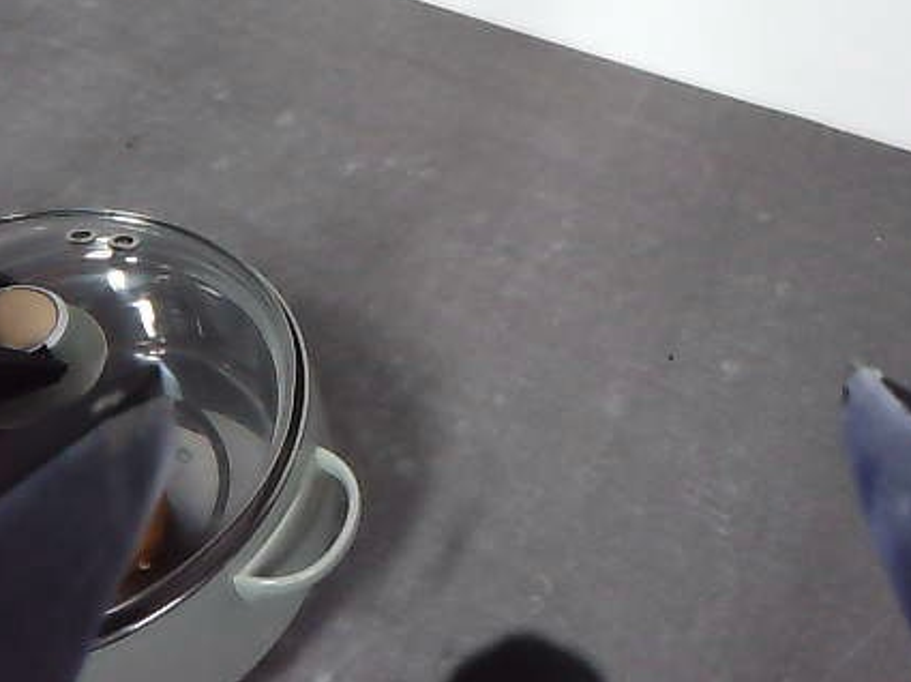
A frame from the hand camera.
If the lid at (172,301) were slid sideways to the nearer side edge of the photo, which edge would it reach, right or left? left
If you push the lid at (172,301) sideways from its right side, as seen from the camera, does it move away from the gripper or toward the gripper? away from the gripper
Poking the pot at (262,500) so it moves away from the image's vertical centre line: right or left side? right
